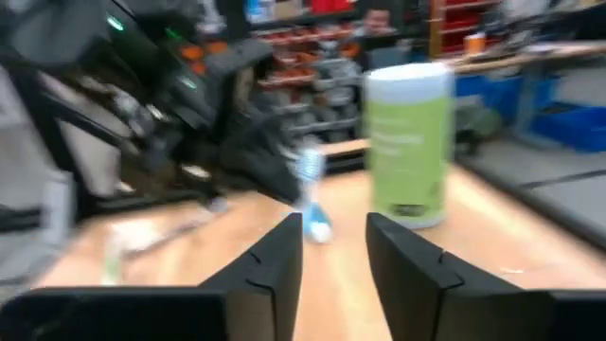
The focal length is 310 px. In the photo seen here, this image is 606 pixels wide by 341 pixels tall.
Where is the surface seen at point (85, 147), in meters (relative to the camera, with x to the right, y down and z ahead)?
(-0.407, -0.046, 0.563)

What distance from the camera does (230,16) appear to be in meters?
0.498

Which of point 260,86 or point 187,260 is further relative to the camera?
point 187,260

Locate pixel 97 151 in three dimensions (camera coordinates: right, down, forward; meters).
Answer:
(-0.399, -0.040, 0.582)

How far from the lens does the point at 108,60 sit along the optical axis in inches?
8.19

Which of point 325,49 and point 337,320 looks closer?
point 337,320

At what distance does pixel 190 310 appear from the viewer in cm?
3.5

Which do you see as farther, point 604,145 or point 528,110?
point 528,110

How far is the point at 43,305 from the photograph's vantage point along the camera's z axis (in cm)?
3.5

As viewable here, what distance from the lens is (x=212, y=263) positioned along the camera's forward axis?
42.6 cm

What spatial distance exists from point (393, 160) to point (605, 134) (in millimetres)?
2851

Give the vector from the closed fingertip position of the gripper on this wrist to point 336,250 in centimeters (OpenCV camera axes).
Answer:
(3.3, 8.8, 30.7)

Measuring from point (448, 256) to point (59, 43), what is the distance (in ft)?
0.828

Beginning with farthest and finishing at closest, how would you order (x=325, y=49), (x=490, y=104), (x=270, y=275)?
(x=490, y=104) → (x=325, y=49) → (x=270, y=275)

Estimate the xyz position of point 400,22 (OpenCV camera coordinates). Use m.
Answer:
(1.190, -1.862, 3.774)

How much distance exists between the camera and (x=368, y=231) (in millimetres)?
102

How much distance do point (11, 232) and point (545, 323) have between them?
820mm

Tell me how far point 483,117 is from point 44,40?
10.653ft

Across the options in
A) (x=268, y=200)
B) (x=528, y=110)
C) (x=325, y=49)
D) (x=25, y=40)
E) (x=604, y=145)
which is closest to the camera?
(x=25, y=40)

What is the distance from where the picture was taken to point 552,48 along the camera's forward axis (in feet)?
7.425

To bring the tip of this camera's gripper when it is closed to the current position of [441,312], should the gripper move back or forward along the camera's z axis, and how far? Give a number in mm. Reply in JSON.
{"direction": "back", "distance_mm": 51}

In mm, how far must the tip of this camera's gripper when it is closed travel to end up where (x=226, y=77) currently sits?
130

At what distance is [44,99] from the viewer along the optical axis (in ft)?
1.650

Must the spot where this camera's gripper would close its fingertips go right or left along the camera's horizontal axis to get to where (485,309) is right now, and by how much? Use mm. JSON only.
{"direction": "right", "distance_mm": 17}

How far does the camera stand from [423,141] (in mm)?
377

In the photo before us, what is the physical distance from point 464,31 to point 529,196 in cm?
430.9

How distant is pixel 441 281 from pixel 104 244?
583 mm
